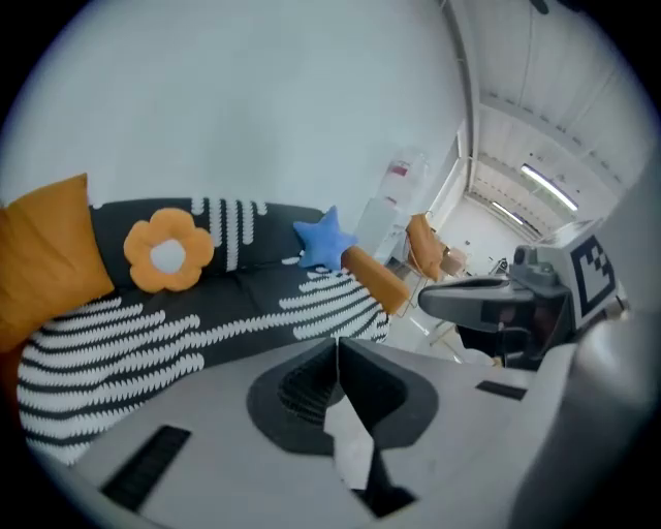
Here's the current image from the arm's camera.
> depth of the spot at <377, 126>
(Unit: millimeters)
Approx. 734 mm
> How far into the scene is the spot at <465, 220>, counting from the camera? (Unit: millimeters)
Approx. 3993 mm
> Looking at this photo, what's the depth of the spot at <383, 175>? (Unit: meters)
Approx. 1.049 m
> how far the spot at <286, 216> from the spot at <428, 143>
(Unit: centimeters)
Approx. 150.4 cm
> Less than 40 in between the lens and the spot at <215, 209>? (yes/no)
Yes
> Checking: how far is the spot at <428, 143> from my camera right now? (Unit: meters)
Approx. 1.128 m
